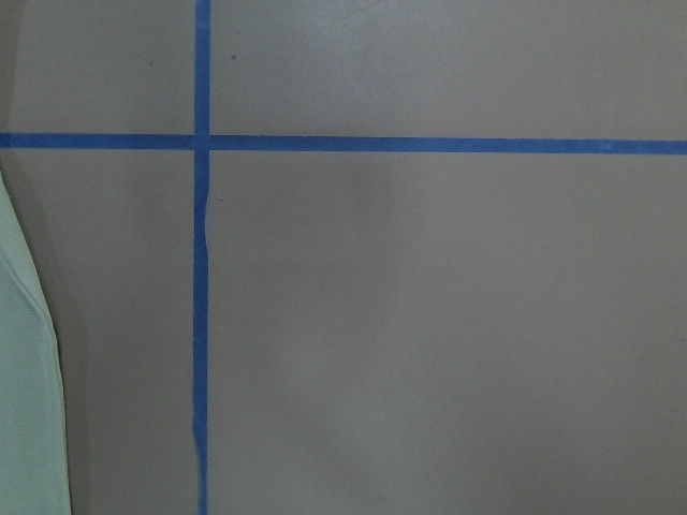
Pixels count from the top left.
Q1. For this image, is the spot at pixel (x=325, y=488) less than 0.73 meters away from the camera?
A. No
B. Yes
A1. B

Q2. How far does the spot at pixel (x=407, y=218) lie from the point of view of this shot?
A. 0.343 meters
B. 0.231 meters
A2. A

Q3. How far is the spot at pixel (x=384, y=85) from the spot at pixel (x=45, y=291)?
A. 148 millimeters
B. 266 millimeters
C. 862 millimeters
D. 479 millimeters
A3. B

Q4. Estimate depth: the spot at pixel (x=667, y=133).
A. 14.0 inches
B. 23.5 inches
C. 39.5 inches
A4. A

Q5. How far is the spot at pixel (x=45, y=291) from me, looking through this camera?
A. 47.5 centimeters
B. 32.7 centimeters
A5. B

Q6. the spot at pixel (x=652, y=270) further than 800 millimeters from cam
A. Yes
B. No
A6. B

